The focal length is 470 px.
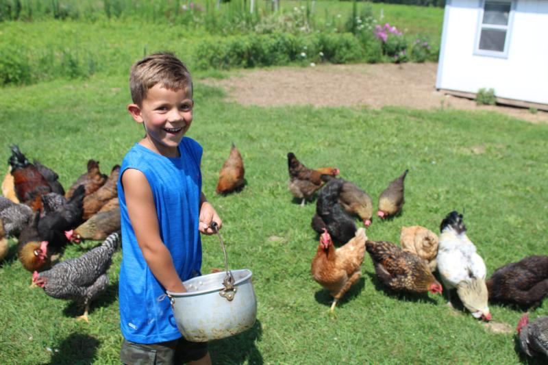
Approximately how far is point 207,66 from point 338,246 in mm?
10088

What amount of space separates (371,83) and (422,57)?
15.4ft

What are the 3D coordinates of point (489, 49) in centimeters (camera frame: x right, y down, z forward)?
(598, -369, 1302)

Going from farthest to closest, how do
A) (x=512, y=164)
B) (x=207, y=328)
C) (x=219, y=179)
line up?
(x=512, y=164)
(x=219, y=179)
(x=207, y=328)

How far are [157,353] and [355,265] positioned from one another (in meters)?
2.38

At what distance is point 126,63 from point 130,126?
5.22 m

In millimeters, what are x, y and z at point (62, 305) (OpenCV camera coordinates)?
(-1936, 1123, 4297)

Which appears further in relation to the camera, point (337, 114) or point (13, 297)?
point (337, 114)

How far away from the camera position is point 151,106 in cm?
223

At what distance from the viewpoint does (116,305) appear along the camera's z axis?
4.31 metres

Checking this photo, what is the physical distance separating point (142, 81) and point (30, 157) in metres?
6.43

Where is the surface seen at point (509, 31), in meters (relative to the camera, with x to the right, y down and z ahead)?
(6.32, -4.03, 12.55)

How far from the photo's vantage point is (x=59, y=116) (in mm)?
9914

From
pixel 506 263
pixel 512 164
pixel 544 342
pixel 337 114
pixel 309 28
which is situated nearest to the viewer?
pixel 544 342

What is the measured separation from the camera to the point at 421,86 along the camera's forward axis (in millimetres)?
14672

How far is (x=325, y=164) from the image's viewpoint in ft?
25.3

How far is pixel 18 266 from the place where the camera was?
4.85m

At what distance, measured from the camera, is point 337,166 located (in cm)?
765

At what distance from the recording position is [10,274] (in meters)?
4.74

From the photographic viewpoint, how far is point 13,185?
20.2ft

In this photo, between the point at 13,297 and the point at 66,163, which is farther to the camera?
the point at 66,163

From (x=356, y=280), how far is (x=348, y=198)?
1669 millimetres
